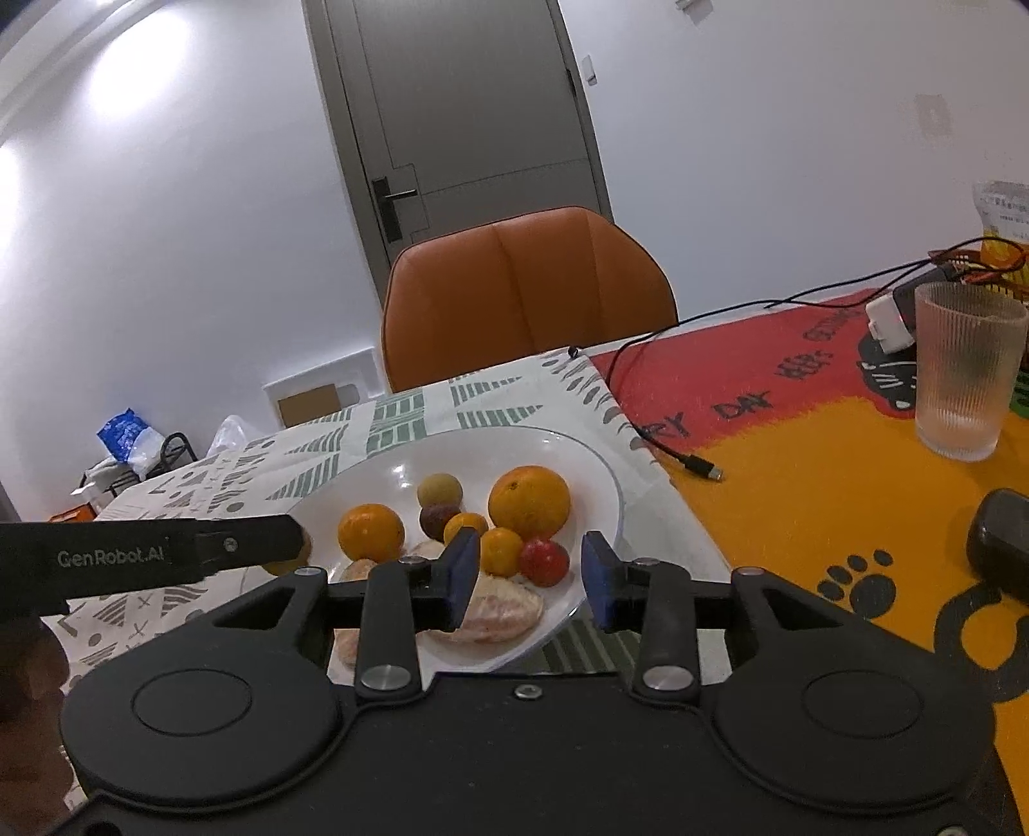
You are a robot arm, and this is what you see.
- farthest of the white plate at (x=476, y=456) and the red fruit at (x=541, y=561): white plate
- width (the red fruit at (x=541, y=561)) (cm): 2.4
